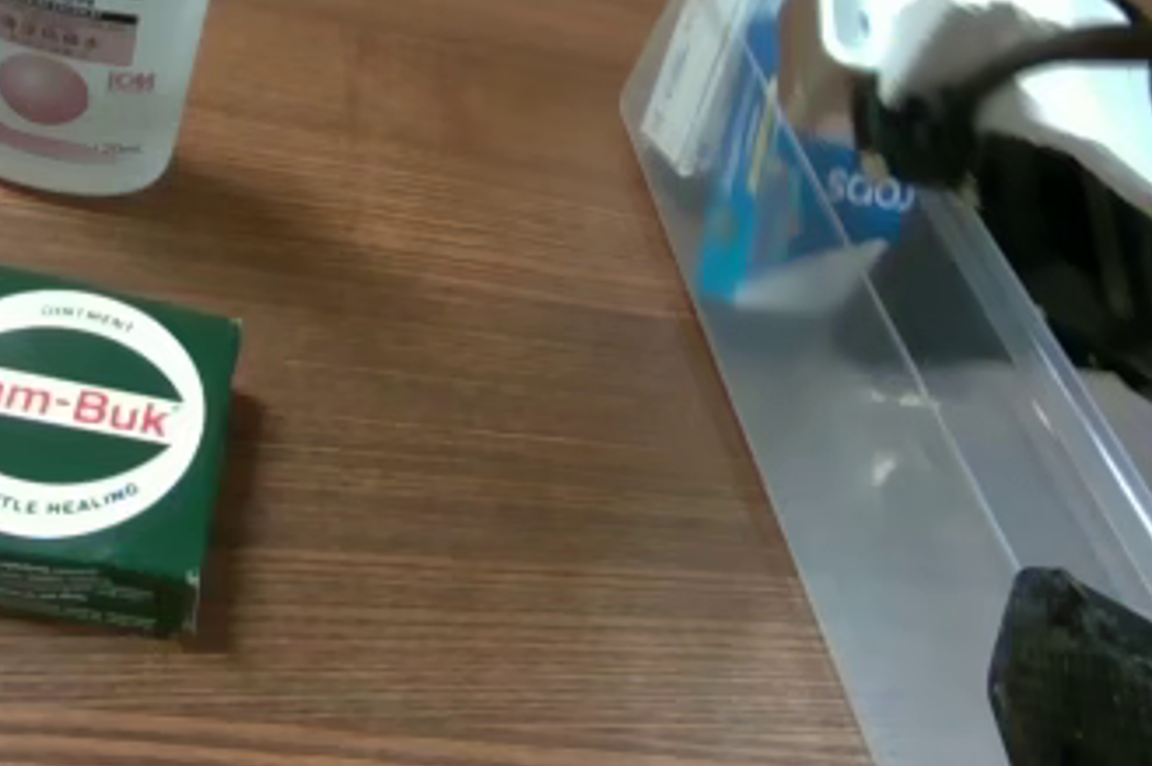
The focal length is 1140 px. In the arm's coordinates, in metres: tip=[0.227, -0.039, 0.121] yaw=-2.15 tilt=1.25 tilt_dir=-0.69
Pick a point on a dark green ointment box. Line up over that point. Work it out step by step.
Dark green ointment box: at (19, 501)
Spot straight below the gripper: below the picture
Gap right in the picture ≈ -0.045 m
Gap up in the picture ≈ 0.063 m
Picture right, in the arm's axes = (cos(yaw), sin(yaw)) = (cos(-2.15), sin(-2.15)) = (-0.547, -0.837)
Picture up, in the arm's axes = (-sin(yaw), cos(yaw)) = (0.837, -0.547)
Move = gap right × picture right + gap up × picture up = -0.045 × (-0.547, -0.837) + 0.063 × (0.837, -0.547) = (0.077, 0.003) m
New position = tip + move = (0.227, -0.039) + (0.077, 0.003) = (0.304, -0.036) m
Length of the move = √(0.077² + 0.003²) = 0.077 m
Lined up before the move (within 0.02 m)? 0.077 ≥ 0.02, so no
